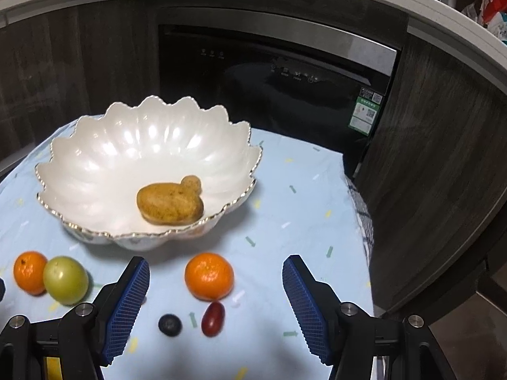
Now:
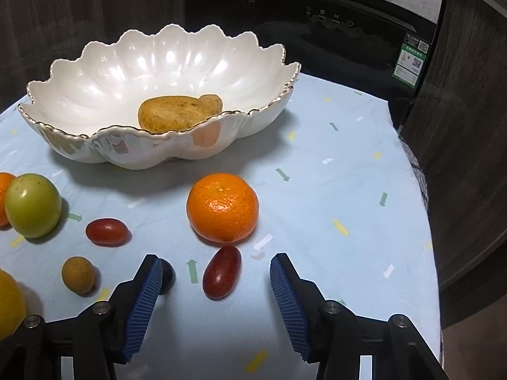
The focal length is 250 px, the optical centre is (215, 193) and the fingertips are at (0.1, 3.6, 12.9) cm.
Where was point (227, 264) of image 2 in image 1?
[216, 314]
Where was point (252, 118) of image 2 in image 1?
[227, 210]
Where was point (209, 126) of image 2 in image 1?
[199, 227]
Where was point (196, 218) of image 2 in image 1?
[192, 287]
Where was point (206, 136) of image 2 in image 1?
[197, 231]
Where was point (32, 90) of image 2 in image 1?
[41, 173]
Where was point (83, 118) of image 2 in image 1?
[86, 195]
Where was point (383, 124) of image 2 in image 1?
[336, 180]
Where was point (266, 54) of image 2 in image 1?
[235, 130]
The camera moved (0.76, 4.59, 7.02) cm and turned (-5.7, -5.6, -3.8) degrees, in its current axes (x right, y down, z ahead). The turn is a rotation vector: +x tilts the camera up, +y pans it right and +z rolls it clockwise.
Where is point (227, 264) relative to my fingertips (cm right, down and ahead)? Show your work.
In image 1: (216, 314)
Lens distortion: too large to triangulate
Estimated depth ~ 13.4 cm
Right of the camera = (x - centre x) * depth / focal length = (227 - 215) * 13.4 / 250 = 0.6 cm
Down from the camera = (y - centre y) * depth / focal length = (264 - 193) * 13.4 / 250 = 3.8 cm
Offset = (right, down, depth) - fingertips = (0.6, 3.8, 13.4) - (0.1, 3.6, 12.9) = (0.5, 0.2, 0.5) cm
Between the fingers? yes
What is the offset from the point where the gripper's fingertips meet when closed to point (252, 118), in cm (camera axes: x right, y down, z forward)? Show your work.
In image 1: (227, 210)
Lens distortion: small
With the camera's turn undone = (227, 210) rotated by (5.7, 5.6, 3.8) degrees = (251, 187)
Parallax in y = 187 - 118 = 69 px
Pixels from centre = 187 - 193 = -6 px
Depth = (focal length * move down - pixels from centre * move ahead) / parallax = (250 * 4.59 - (-6) * 7.02) / 69 = (1147.5 - (-42.12)) / 69 = 1189.62 / 69 = 17.2 cm
Right of the camera ~ 2.7 cm
Down from the camera ~ -5.4 cm
Offset = (right, down, depth) - fingertips = (2.7, -5.4, 17.2) - (0.1, 3.6, 12.9) = (2.6, -9.0, 4.3) cm
Between the fingers? no
